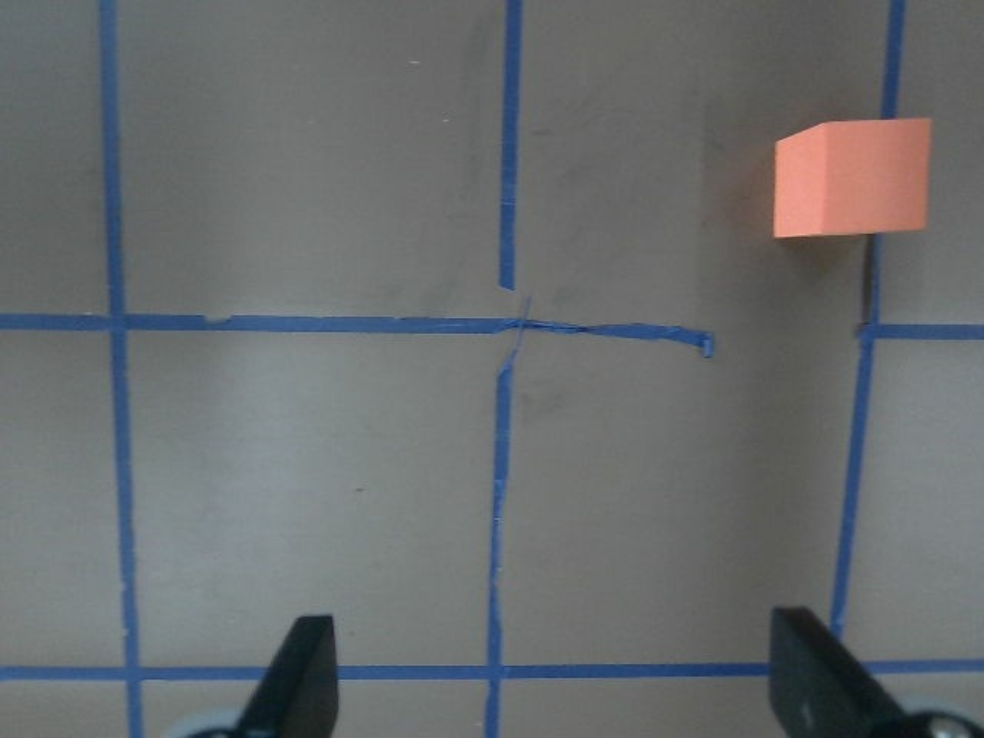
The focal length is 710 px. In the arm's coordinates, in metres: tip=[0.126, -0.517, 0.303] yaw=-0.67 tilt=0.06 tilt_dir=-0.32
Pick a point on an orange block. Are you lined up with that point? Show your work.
Orange block: at (849, 176)
Where the gripper would land: (490, 422)
Error right in the picture: about 0.198 m
Error up in the picture: about 0.140 m
Picture right, in the arm's axes = (cos(yaw), sin(yaw)) = (cos(-0.67), sin(-0.67)) = (0.784, -0.621)
Picture up, in the arm's axes = (-sin(yaw), cos(yaw)) = (0.621, 0.784)
Move = error right * picture right + error up * picture up = 0.198 * (0.784, -0.621) + 0.140 * (0.621, 0.784) = (0.242, -0.013) m
Target = tip + move = (0.126, -0.517) + (0.242, -0.013) = (0.368, -0.530) m
Length of the move = sqrt(0.242^2 + (-0.013)^2) = 0.242 m
Lined up (within 0.02 m)? 0.242 >= 0.02, so no
